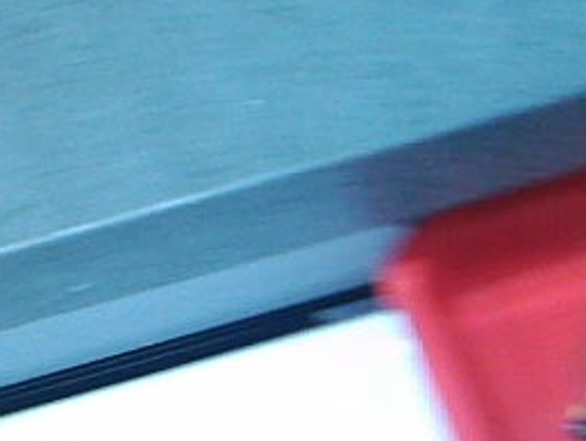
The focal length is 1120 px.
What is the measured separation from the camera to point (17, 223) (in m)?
0.419

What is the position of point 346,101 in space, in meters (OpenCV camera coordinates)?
(0.021, -0.046, 0.430)

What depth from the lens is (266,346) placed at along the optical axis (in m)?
0.478

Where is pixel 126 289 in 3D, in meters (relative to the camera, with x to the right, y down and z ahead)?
(-0.064, 0.027, 0.432)

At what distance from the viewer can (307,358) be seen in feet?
1.539

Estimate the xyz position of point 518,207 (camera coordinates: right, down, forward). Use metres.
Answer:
(0.092, -0.005, 0.451)

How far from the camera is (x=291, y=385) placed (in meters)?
0.461

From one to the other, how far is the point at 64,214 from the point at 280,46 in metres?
0.116

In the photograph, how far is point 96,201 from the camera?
42.0 cm

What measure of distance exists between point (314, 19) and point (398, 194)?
0.096 metres

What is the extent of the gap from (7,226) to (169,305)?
0.258ft

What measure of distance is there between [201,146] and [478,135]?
10.5 cm

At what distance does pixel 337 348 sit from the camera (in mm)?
470

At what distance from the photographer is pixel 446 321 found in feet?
1.432

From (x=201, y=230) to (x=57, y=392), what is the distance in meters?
0.115

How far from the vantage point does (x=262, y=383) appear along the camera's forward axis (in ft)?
1.525

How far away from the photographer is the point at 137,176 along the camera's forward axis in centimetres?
42.4

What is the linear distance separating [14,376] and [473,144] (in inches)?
8.65

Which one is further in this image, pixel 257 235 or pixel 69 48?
pixel 69 48
